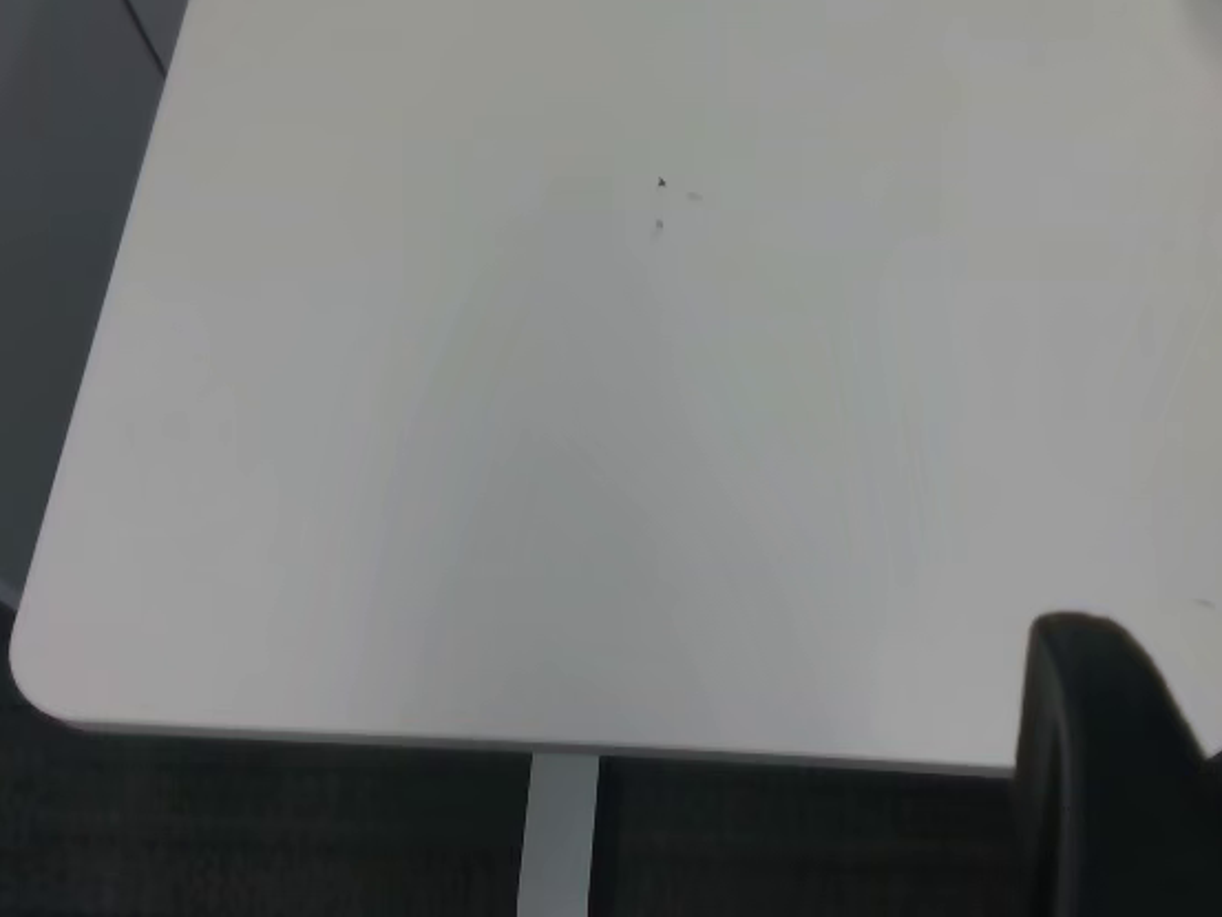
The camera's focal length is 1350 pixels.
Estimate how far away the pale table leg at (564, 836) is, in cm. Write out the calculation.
Actual size ≈ 5.8 cm
Edges: (525, 832), (593, 839)
Size in the image = √((593 - 525)² + (839 - 832)²) = 68 px
Depth = focal length · actual size / size in the image = 1350 · 5.8 / 68 = 115.1 cm
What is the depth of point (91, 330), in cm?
104.7
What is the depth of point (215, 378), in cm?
52.3
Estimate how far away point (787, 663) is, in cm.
47.4
